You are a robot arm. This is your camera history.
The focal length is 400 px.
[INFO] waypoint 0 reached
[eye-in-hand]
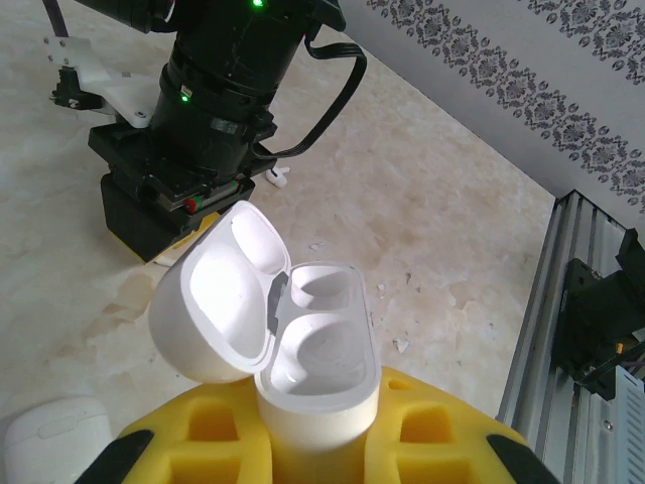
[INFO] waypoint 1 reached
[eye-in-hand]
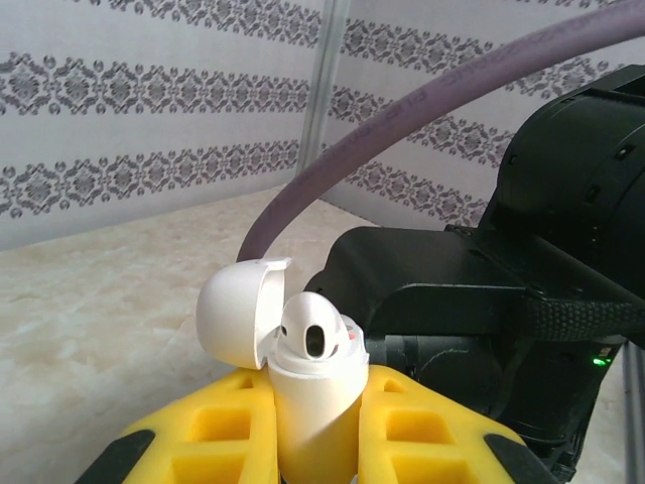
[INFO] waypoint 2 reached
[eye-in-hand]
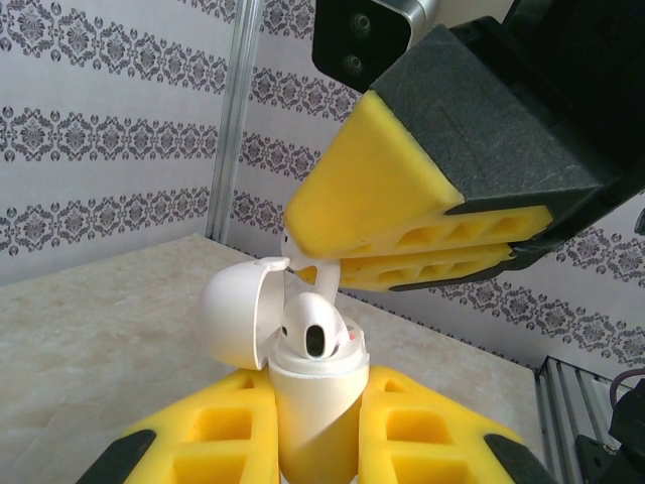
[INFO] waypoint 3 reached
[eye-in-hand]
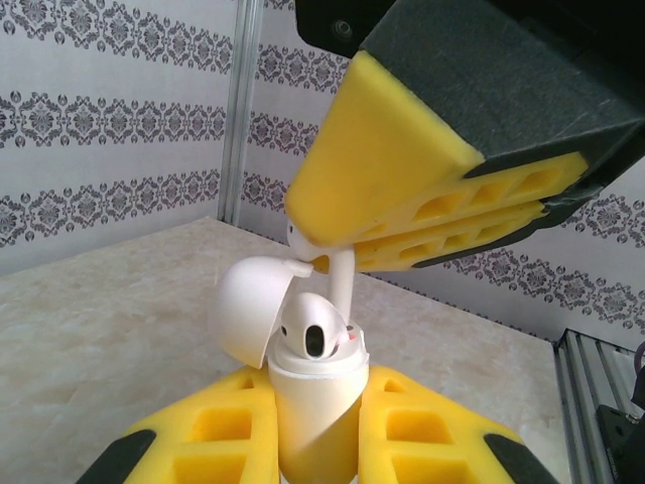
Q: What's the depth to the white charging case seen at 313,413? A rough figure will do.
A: 7 cm
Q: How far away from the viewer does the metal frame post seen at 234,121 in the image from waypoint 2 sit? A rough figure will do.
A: 85 cm
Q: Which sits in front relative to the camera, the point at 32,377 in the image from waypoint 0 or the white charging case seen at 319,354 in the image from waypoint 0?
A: The white charging case seen at 319,354 in the image from waypoint 0
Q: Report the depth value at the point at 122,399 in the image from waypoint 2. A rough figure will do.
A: 40 cm
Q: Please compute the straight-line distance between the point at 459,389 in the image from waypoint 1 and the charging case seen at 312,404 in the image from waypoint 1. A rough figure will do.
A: 7 cm
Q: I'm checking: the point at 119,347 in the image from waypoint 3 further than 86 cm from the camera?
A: No
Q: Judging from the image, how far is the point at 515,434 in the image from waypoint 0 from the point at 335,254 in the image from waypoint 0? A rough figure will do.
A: 31 cm
